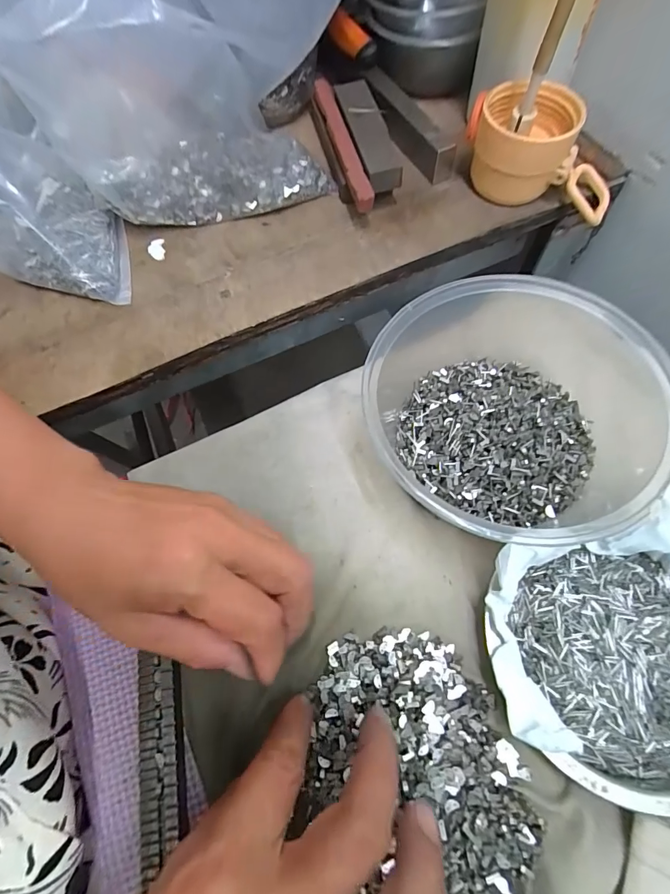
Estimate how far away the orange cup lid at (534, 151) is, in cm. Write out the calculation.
Edge pixels: (522, 80), (522, 205)
True size ≈ 8.6 cm
Size in the image = 205 − 80 = 125 px
Focal length ≈ 410 px
Depth = focal length × true size ÷ size in the image = 410 × 8.6 ÷ 125 = 28.2 cm
